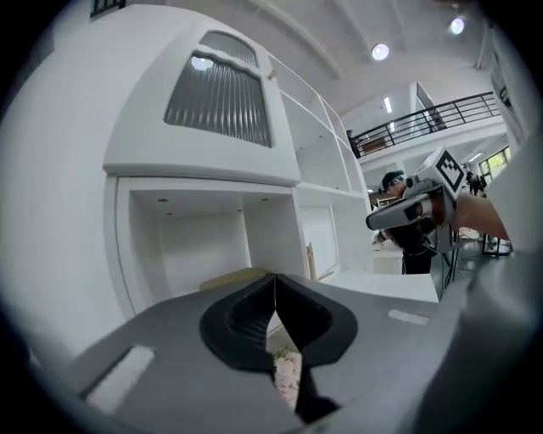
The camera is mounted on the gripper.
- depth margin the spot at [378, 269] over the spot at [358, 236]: 0.169 m
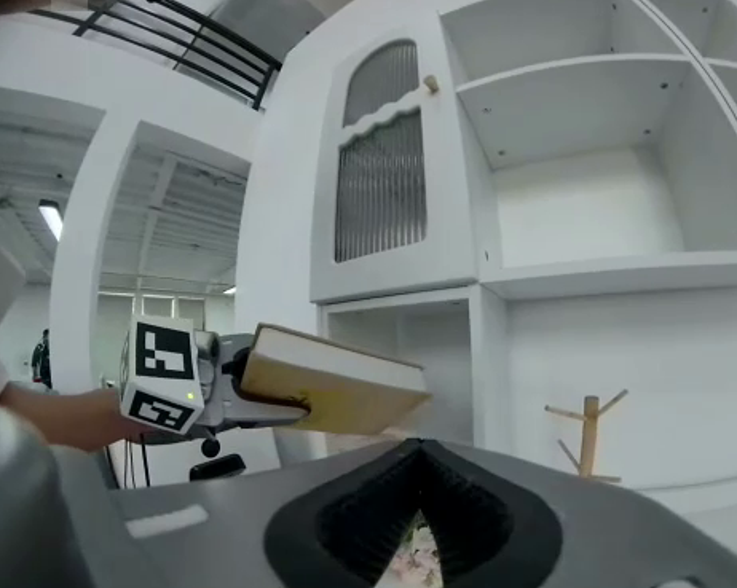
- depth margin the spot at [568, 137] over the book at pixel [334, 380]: 0.094 m
